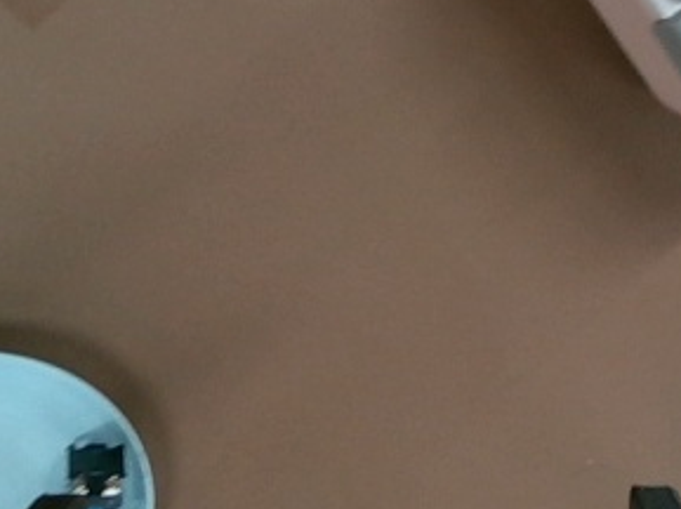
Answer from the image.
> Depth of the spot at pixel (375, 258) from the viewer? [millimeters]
Around 520 millimeters.
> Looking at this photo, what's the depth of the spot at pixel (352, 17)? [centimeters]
It's roughly 47.4 centimeters from the lens.
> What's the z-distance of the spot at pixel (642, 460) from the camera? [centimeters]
Somewhere near 60.1 centimeters.
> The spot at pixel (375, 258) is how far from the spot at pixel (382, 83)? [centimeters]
Just about 9.9 centimeters.
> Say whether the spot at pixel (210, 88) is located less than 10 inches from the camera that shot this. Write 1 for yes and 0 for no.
0
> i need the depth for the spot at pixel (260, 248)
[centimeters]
Somewhere near 50.5 centimeters.
